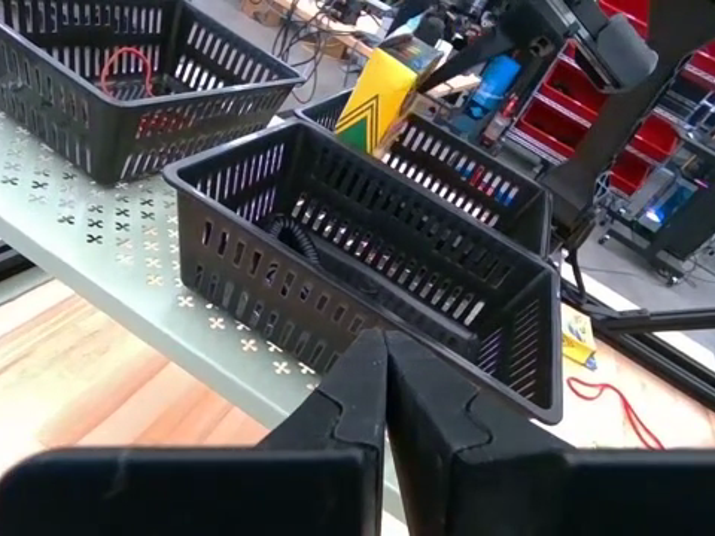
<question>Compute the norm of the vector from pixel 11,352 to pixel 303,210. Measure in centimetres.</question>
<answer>21.6 cm</answer>
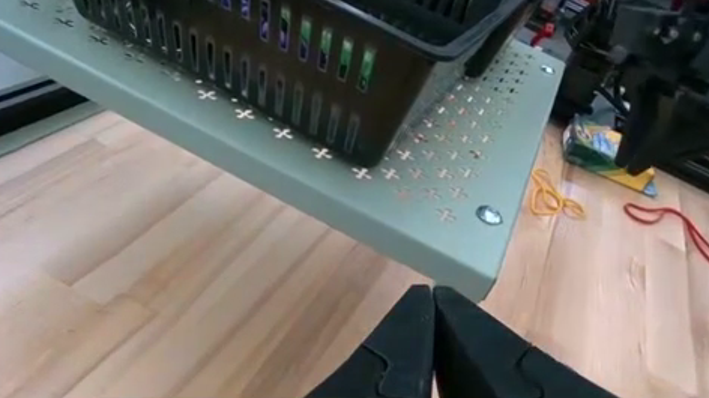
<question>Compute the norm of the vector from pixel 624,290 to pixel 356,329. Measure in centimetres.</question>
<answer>24.8 cm</answer>
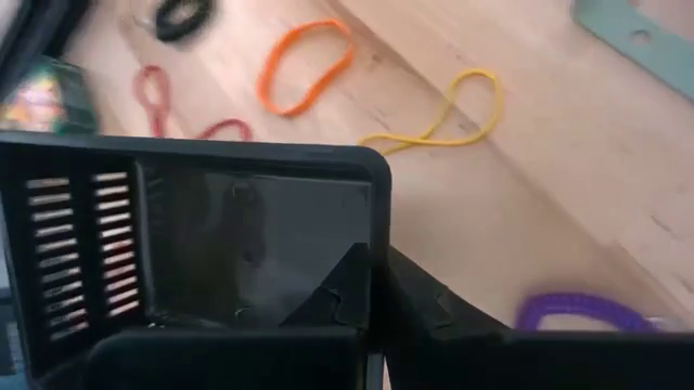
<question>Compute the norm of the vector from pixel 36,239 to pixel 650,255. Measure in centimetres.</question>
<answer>25.1 cm</answer>
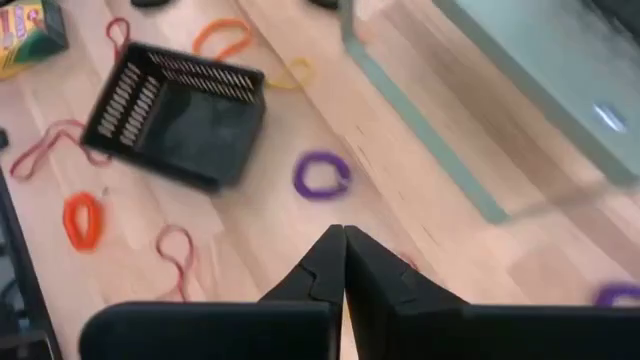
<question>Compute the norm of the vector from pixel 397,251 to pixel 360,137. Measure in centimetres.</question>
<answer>11.1 cm</answer>
